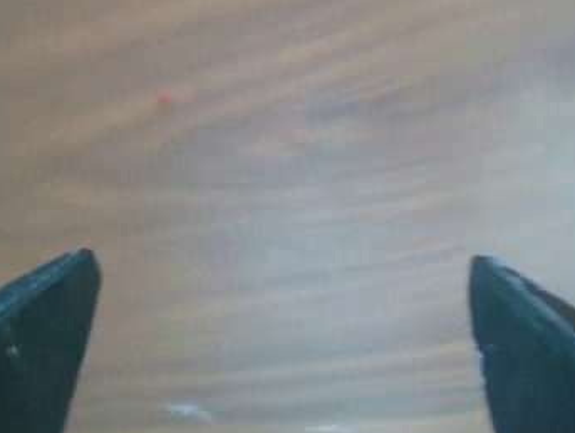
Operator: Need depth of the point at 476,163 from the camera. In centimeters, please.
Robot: 36.8 centimeters
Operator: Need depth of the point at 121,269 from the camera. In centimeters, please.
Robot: 42.7 centimeters
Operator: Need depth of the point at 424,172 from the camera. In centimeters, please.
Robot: 37.6 centimeters
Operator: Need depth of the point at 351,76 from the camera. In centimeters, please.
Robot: 39.3 centimeters
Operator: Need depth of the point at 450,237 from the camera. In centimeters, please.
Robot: 36.9 centimeters
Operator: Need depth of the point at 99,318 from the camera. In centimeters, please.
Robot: 42.9 centimeters
